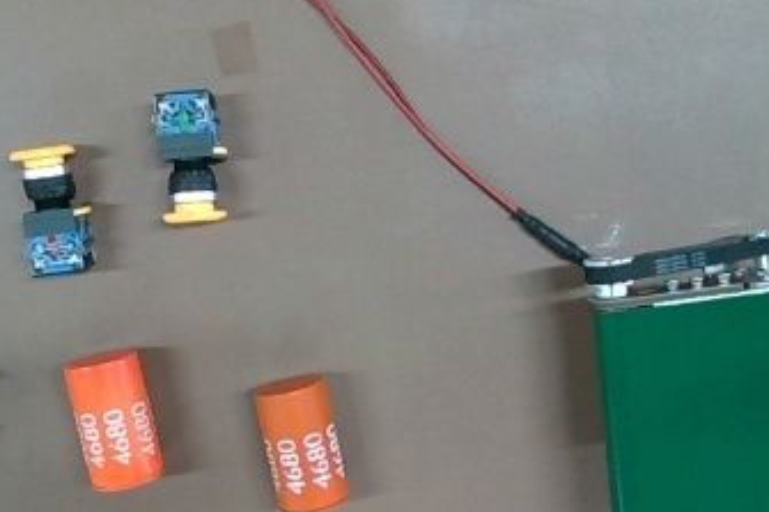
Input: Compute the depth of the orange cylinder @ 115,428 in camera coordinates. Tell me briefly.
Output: The orange cylinder @ 115,428 is at a depth of 0.538 metres.
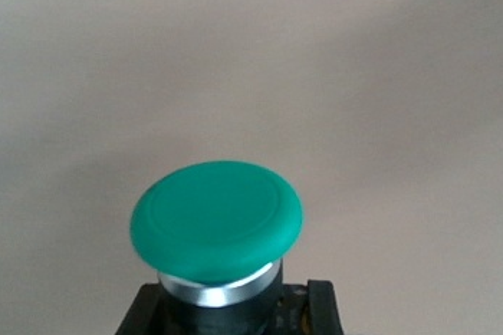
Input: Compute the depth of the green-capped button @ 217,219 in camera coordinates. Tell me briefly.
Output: The green-capped button @ 217,219 is at a depth of 0.127 metres.
